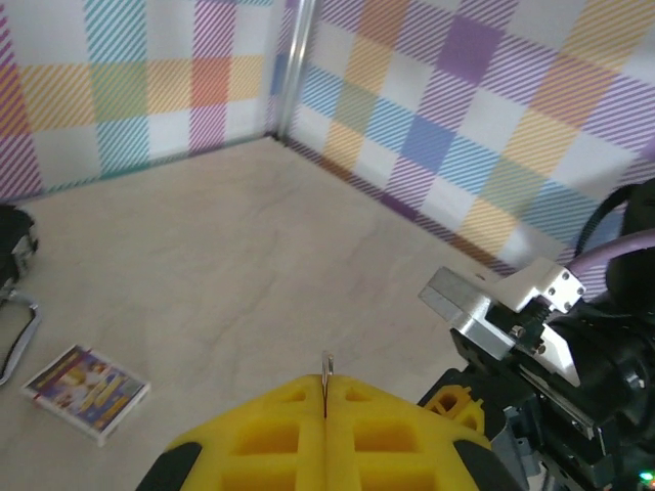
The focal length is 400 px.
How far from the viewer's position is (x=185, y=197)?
0.65m

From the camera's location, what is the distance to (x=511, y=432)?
207 millimetres

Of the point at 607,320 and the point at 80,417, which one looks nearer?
the point at 607,320

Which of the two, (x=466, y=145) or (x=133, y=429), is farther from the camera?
(x=466, y=145)

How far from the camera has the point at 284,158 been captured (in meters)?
0.84

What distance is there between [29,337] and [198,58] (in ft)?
1.68

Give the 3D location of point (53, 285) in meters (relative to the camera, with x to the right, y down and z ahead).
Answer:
(-0.306, 0.045, 0.454)

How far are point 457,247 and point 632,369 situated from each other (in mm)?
615

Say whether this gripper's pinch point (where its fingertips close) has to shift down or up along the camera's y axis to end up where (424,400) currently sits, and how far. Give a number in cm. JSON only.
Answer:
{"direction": "down", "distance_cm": 5.9}

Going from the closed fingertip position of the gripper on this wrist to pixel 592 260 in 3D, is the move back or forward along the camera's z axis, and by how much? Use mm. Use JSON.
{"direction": "forward", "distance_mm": 78}

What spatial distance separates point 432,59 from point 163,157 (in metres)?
0.52

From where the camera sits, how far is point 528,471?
0.22 meters

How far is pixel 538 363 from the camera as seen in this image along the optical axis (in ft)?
0.71

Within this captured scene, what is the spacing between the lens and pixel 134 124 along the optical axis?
658 mm

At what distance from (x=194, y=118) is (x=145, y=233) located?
0.29 m

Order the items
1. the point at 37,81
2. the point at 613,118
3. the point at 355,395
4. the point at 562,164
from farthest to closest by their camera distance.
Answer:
the point at 562,164 > the point at 613,118 > the point at 37,81 > the point at 355,395

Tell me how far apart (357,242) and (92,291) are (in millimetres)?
391

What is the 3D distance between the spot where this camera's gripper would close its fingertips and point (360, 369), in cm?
39.8

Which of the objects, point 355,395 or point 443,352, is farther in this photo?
point 443,352

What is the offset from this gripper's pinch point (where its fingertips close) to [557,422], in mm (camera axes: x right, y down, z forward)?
(123, 58, 116)

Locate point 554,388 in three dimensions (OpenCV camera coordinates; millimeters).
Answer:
(120, 73, 205)

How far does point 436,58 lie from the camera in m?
0.71

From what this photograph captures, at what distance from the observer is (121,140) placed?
0.66 meters

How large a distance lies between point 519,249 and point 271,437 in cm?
76.7

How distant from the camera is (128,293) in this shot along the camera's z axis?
0.47 m

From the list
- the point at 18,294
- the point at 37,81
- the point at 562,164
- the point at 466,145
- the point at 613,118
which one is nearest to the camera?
the point at 18,294

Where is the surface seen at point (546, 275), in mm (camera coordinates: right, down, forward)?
(100, 13, 178)
